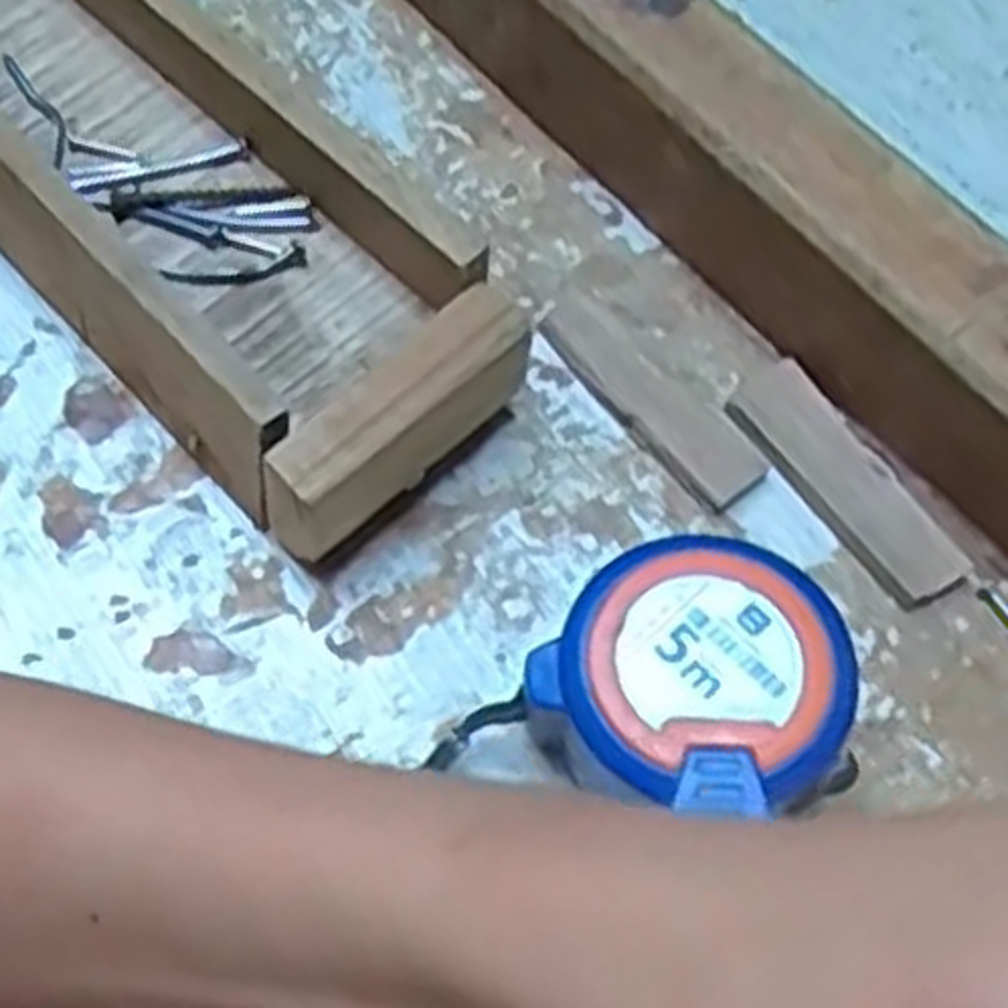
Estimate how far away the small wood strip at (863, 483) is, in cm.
34.5
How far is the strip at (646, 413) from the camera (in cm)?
35.9
